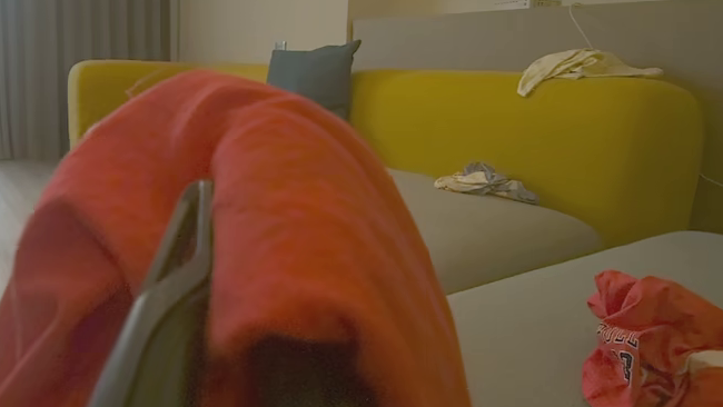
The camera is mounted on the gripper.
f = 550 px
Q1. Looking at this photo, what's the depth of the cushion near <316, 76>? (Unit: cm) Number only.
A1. 196.6

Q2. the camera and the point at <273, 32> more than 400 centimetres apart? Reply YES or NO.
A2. NO

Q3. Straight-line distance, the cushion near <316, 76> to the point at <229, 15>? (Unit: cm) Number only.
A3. 152.3

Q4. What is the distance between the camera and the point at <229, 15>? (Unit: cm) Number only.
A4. 317.0

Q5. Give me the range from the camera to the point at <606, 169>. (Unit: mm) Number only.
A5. 1401

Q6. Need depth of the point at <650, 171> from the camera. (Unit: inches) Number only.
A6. 55.6

